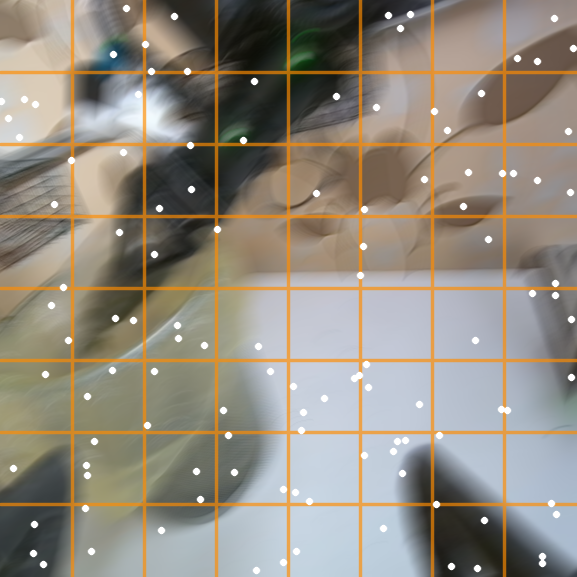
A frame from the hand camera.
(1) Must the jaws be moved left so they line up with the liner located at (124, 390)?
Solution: yes
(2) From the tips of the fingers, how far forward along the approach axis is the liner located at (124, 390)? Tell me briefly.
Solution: It's 0.132 meters.
